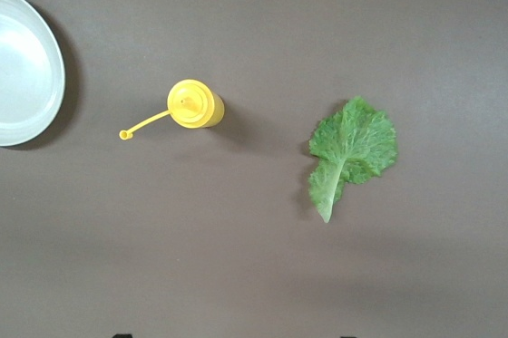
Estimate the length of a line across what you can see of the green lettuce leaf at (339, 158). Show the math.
Actual span ≈ 14.2 cm
Endpoints: (309, 184), (386, 118)
Span in the image = √((386 - 309)² + (184 - 118)²) = 101 px
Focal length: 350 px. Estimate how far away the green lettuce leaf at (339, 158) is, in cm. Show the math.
Depth = focal length × actual span / span in the image = 350 × 14.2 / 101 = 49.2 cm
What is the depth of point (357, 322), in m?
0.58
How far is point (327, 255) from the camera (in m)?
0.55
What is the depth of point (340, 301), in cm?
56.8
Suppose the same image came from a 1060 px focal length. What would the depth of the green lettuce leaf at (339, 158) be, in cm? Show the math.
Depth = focal length × actual span / span in the image = 1060 × 14.2 / 101 = 149.0 cm
